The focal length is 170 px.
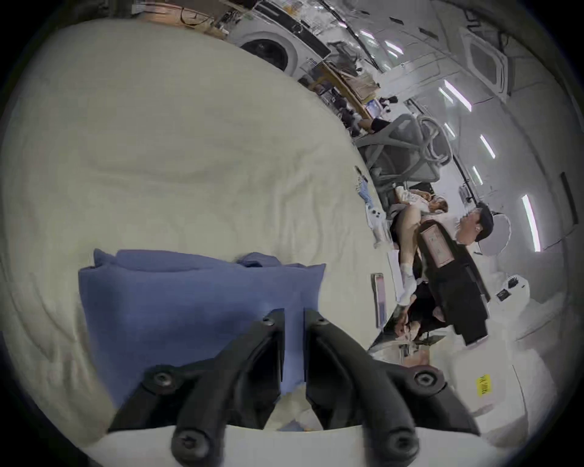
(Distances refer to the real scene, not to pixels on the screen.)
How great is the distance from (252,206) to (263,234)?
42 millimetres

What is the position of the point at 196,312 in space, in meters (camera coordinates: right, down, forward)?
(-0.090, 0.073, 0.136)

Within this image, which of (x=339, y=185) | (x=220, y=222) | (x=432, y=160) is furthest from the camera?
(x=432, y=160)

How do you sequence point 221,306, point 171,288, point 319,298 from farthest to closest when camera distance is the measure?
1. point 319,298
2. point 221,306
3. point 171,288

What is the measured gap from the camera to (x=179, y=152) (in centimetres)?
17.0

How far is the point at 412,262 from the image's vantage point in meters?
0.80

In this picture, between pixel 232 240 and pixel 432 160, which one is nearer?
pixel 232 240

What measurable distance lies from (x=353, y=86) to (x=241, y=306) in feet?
5.03

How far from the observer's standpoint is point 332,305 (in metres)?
0.29

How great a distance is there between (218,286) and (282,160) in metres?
0.25

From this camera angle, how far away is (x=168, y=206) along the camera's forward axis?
148 mm

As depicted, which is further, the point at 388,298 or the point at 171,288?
the point at 388,298

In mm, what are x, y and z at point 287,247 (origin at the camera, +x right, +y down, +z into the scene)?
(-7, 20, 255)

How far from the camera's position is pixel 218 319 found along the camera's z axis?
149mm

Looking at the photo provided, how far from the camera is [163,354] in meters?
0.10

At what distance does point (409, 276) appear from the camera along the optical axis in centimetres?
75.0

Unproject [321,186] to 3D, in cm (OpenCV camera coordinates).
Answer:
(6.8, -11.2, 39.0)

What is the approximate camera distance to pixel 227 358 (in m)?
0.06

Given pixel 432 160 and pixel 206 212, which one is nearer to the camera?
pixel 206 212

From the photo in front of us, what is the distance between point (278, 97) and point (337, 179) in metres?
0.31

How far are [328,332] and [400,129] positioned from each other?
113.2 centimetres

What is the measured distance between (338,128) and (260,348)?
0.98m

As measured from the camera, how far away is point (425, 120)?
2.097ft
